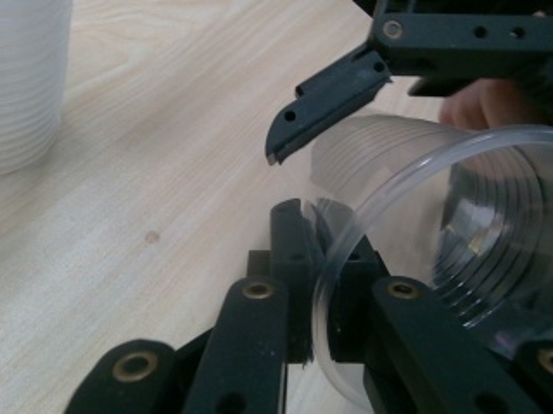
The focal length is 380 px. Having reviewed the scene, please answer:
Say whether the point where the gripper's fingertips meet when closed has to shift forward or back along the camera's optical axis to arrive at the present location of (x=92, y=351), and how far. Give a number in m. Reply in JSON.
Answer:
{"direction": "forward", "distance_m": 0.020}

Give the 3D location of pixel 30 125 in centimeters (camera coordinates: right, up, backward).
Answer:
(-9.2, 3.1, -13.9)

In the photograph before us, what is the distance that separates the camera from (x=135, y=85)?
0.206 metres

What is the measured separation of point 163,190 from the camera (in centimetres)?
18.1

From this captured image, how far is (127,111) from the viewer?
194 mm

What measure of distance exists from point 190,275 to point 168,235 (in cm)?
2.1

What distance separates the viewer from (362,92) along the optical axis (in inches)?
4.24

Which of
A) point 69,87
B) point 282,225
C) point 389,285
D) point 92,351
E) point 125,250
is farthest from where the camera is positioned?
point 69,87

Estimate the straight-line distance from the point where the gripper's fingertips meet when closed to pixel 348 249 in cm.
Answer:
3.6

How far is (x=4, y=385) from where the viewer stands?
4.59 inches

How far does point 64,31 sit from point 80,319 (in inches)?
4.01

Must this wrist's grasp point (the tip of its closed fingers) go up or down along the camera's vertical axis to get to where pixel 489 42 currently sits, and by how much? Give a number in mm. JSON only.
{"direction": "up", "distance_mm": 54}

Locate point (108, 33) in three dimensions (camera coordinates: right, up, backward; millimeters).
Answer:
(-98, 101, -215)

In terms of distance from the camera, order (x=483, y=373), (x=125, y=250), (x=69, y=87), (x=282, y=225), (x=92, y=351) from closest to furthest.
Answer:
(x=483, y=373) → (x=282, y=225) → (x=92, y=351) → (x=125, y=250) → (x=69, y=87)

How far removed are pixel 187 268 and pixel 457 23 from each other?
0.136 meters

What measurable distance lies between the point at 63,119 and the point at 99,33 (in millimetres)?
70

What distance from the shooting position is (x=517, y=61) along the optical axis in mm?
110

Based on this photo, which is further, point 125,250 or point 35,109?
point 125,250

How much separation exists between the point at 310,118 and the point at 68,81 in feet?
0.475

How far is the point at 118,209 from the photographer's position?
165 mm

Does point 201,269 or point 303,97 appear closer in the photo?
point 303,97

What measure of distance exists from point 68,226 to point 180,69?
125 mm

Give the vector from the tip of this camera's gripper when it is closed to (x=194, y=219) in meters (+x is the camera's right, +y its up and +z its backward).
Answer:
(-0.049, 0.001, -0.069)

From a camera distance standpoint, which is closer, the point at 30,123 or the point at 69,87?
the point at 30,123

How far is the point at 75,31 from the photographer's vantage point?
204 mm

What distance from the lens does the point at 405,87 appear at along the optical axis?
383mm

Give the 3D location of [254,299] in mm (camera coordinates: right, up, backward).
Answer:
(-4, -17, -68)
